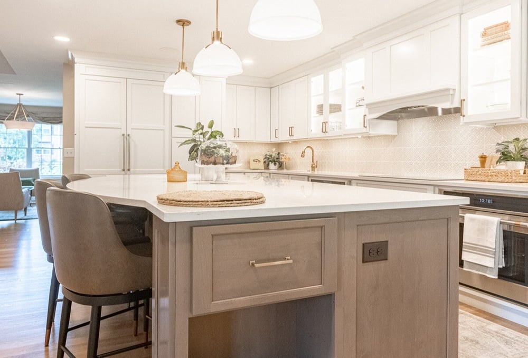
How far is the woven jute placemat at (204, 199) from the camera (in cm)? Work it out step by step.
Opposite edges: (156, 198), (265, 198)
Actual span ≈ 36.5 cm
Apparent span = 265 - 156 = 109 px
Focal length ≈ 390 px
Depth = focal length × actual span / apparent span = 390 × 36.5 / 109 = 130.6 cm
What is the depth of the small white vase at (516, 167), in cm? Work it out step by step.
Opposite edges: (504, 167), (525, 167)
Actual span ≈ 14.9 cm
Apparent span = 525 - 504 = 21 px
Depth = focal length × actual span / apparent span = 390 × 14.9 / 21 = 276.7 cm
